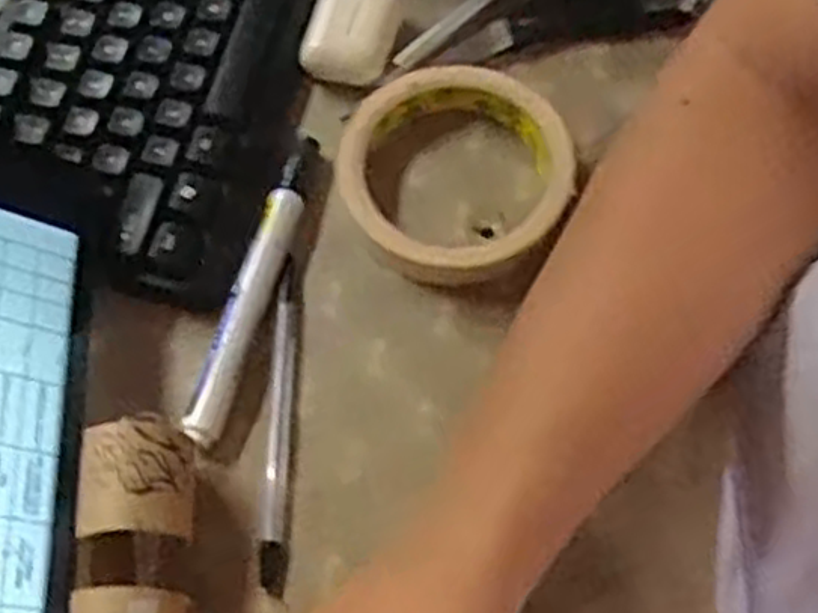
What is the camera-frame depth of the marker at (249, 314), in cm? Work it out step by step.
Edge pixels: (310, 139), (194, 446)
True span parallel to the image plane ≈ 13.5 cm
Apparent span = √((310 - 194)² + (446 - 139)²) = 328 px
Focal length ≈ 1010 px
Depth = focal length · true span / apparent span = 1010 · 13.5 / 328 = 41.6 cm
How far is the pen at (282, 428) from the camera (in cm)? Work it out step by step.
Edge pixels: (294, 259), (269, 598)
True span parallel to the image plane ≈ 13.4 cm
Apparent span = √((294 - 269)² + (598 - 259)²) = 340 px
Depth = focal length · true span / apparent span = 1010 · 13.4 / 340 = 39.8 cm
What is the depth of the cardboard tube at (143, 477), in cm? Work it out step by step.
Edge pixels: (137, 415), (137, 534)
True span parallel to the image plane ≈ 4.4 cm
Apparent span = 534 - 415 = 119 px
Depth = focal length · true span / apparent span = 1010 · 4.4 / 119 = 37.3 cm
